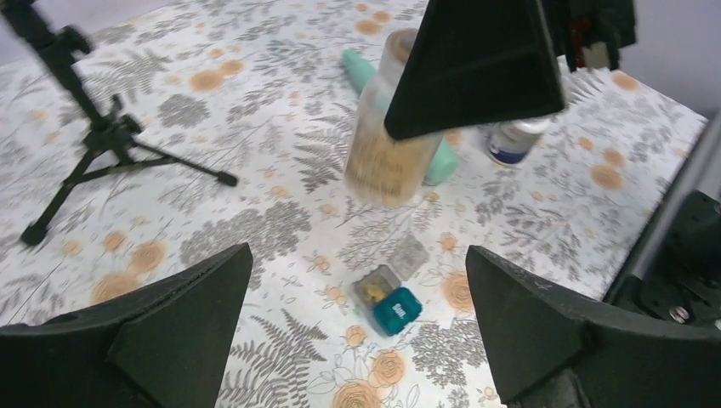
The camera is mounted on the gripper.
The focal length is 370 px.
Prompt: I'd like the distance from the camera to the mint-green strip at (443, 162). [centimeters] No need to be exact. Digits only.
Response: 40

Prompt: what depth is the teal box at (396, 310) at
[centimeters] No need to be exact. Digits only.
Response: 32

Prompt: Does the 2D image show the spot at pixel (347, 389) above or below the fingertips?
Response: Below.

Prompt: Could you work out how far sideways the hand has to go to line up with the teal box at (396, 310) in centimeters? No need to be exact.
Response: 3 right

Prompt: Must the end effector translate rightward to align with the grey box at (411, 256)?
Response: Yes.

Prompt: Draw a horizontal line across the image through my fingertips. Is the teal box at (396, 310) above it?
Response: No.

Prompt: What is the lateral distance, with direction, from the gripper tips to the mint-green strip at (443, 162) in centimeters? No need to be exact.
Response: 9 right

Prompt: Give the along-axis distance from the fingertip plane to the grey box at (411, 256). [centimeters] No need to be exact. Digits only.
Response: 12

